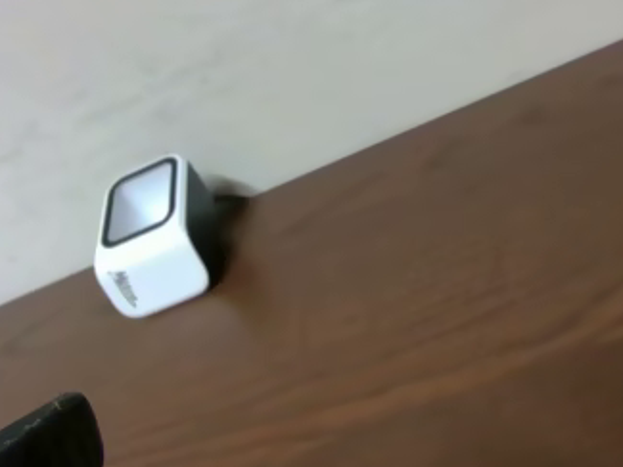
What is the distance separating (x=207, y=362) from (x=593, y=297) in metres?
0.27

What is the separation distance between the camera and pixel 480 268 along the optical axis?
38.1cm

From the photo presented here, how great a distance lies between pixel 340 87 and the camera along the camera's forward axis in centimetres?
58.2

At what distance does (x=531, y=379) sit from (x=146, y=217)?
13.68 inches

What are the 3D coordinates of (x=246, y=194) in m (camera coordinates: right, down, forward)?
(-0.064, -0.041, 0.654)

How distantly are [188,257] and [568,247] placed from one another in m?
0.29

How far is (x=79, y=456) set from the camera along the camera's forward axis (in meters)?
0.10

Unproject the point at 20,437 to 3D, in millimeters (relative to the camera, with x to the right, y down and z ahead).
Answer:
(-37, 26, 86)

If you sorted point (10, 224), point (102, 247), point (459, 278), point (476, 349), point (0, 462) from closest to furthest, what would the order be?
1. point (0, 462)
2. point (476, 349)
3. point (459, 278)
4. point (102, 247)
5. point (10, 224)

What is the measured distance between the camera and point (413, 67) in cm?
56.6

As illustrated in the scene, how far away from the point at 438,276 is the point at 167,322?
0.24 m

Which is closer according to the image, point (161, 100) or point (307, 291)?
point (307, 291)

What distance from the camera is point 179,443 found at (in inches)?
15.67

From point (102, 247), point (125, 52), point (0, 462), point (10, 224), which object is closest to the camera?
point (0, 462)

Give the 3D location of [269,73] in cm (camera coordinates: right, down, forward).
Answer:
(-3.7, -14.9, 58.1)

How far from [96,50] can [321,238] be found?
272 mm

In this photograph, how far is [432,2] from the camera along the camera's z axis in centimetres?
53.2

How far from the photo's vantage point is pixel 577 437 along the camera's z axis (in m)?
0.26

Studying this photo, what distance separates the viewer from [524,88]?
0.55 meters

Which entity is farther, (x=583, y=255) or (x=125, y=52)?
(x=125, y=52)

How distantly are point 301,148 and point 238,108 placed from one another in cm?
7.1

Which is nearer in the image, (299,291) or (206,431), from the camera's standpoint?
(206,431)

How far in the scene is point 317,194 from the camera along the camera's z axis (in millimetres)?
581
